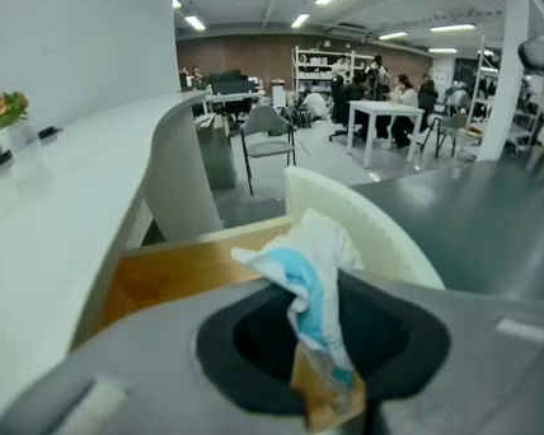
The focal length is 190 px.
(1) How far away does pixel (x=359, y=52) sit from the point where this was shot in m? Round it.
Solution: 3.8m
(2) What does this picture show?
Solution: It shows a wrist-camera view of a crumpled white and blue item near a gripper, with a busy open workspace and people in the background.
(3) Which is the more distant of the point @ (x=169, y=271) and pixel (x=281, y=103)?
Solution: Pixel (x=281, y=103)
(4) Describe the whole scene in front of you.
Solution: You are looking into a large indoor workspace with a curved white counter on the left and a dark surface on the right. A crumpled white and blue cloth-like item is close to your gripper, above an open wooden compartment. In the background, several people are gathered near a white table, with chairs and shelves around them.
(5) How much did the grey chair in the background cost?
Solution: Can't tell from the photo.
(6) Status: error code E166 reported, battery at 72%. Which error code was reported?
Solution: The reported error code is E166.
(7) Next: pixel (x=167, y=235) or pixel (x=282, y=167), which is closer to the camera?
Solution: Pixel (x=167, y=235)
